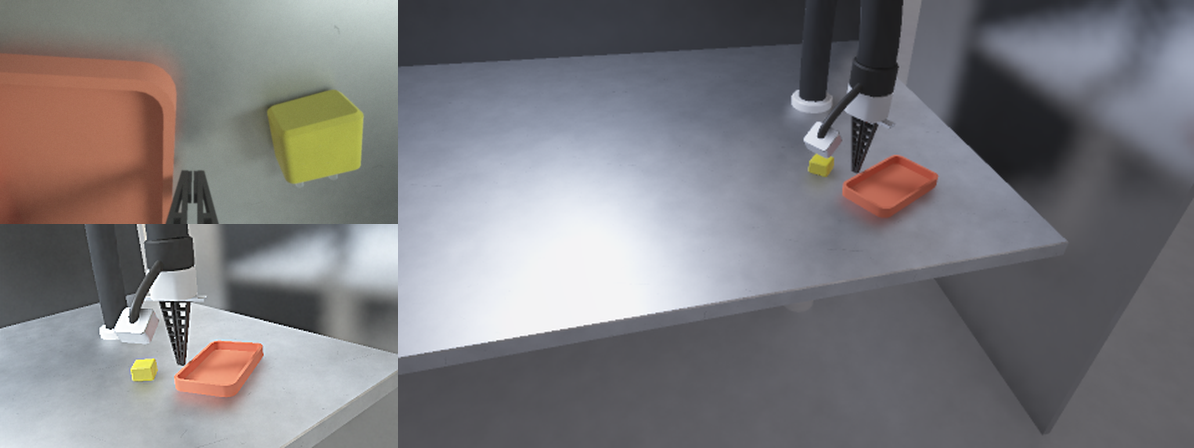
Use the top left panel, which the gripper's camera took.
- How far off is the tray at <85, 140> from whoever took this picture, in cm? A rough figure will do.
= 14
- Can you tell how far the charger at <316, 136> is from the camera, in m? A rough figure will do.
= 0.11
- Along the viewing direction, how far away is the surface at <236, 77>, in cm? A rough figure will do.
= 13
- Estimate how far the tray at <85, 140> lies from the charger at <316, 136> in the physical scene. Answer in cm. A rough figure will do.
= 12
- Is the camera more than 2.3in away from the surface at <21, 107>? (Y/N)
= Y
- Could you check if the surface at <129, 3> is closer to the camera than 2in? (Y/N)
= N
